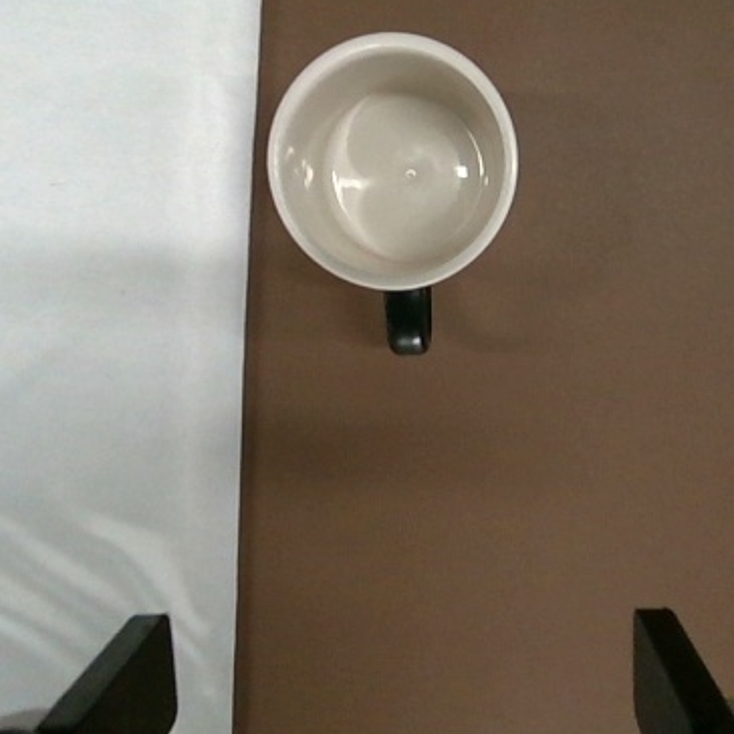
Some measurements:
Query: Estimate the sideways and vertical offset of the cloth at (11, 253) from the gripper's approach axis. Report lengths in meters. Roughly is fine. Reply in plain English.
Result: The in-plane displacement from the gripper axis to the cloth at (11, 253) amounts to 0.20 meters to the left and 0.08 meters up.
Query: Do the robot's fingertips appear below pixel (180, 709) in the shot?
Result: No.
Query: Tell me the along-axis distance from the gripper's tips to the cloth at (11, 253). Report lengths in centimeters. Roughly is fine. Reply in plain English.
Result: Only counting the approach direction, the cloth at (11, 253) is forward of the fingertip plane by 21 centimeters.
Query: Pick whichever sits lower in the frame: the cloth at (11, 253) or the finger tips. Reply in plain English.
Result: In the frame, the finger tips appear lower than the cloth at (11, 253).
